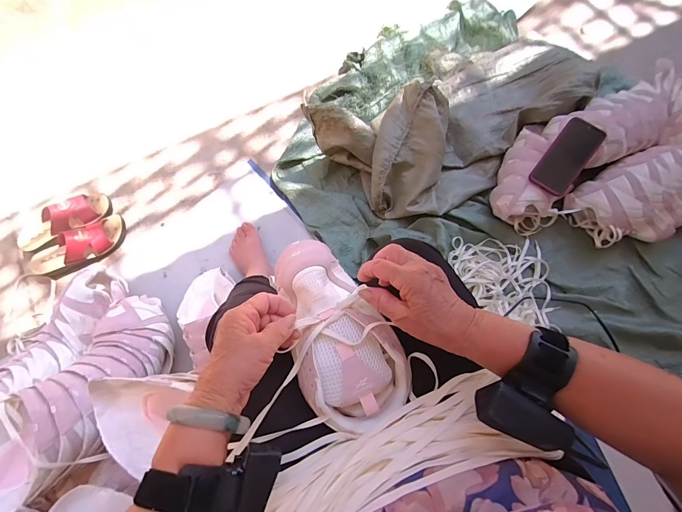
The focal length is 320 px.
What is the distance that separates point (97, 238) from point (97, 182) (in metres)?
0.227

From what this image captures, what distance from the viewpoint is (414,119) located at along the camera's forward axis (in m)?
0.744

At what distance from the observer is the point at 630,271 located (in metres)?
0.806

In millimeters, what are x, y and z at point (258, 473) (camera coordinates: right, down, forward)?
(-68, 179, 268)

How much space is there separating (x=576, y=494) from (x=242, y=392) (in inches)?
11.69

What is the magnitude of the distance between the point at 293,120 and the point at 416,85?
0.384 m

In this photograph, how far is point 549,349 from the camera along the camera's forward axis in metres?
0.264

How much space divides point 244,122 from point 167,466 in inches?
35.74

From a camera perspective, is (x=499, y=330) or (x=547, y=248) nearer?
(x=499, y=330)

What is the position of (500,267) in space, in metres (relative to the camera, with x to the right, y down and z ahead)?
(0.389, 0.027, 0.790)

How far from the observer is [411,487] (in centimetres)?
28.3

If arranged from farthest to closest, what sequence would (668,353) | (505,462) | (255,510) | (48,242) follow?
(48,242) > (668,353) > (505,462) > (255,510)

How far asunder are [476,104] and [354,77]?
344 mm

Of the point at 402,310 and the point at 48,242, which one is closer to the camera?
the point at 402,310

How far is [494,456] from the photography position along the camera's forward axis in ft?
0.978

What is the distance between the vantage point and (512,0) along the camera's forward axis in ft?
3.682

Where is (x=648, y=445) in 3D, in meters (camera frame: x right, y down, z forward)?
(0.227, 0.140, 0.240)

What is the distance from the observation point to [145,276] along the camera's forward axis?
809 millimetres

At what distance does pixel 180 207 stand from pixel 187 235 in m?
0.084

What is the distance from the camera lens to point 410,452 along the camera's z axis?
30.5cm

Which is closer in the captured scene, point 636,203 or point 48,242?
point 636,203

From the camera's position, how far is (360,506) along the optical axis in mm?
287

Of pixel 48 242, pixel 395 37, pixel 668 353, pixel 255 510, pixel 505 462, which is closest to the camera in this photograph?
pixel 255 510
